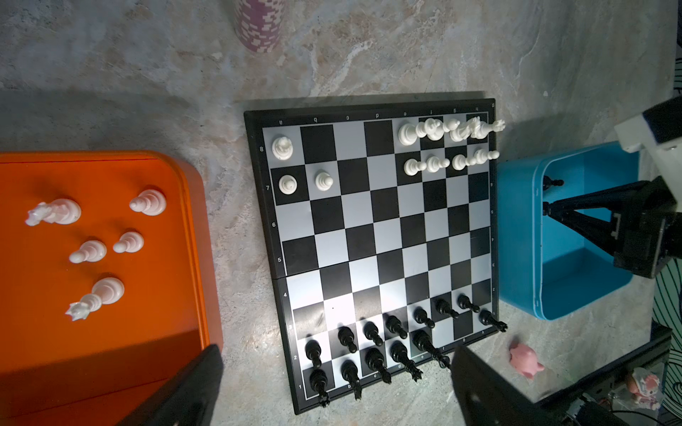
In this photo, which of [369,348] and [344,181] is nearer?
[344,181]

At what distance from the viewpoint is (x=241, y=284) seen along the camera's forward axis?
0.233 metres

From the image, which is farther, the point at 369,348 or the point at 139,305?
the point at 369,348

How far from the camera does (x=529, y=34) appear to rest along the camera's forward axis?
0.998 feet

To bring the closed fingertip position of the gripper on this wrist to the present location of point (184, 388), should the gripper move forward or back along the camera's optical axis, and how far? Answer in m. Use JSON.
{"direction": "back", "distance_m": 0.023}

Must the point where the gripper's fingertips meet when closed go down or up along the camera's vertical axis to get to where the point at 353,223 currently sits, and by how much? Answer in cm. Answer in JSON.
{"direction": "up", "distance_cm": 4.7}

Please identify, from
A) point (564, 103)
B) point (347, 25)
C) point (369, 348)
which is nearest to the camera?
point (347, 25)

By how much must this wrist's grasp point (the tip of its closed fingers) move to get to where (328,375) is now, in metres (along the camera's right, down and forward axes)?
(-0.007, 0.105, 0.160)

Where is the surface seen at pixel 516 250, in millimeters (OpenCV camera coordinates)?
(220, 35, 292)

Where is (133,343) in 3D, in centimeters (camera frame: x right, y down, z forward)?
(-17.5, 10.0, 20.7)

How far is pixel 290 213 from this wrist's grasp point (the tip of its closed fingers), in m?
0.147

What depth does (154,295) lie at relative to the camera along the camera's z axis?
20.8 cm

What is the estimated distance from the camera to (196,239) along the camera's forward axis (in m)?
0.173

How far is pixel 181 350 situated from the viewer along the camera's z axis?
0.219 metres

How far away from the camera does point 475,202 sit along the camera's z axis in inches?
11.32

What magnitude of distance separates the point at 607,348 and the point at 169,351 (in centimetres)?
69.6

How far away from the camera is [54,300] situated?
0.188 meters

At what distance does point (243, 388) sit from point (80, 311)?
0.155m

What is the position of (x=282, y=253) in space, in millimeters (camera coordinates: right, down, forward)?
(-50, 30, 225)

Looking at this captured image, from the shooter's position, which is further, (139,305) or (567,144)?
(567,144)

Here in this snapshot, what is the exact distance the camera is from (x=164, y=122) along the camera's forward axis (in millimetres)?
200

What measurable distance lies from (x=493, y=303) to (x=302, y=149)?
0.998ft

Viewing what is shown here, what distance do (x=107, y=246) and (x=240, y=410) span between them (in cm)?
19.2

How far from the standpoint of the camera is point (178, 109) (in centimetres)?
20.1

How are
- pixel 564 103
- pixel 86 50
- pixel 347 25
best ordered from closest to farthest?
pixel 86 50, pixel 347 25, pixel 564 103

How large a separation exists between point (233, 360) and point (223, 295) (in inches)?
2.56

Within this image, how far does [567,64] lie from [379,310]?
405 mm
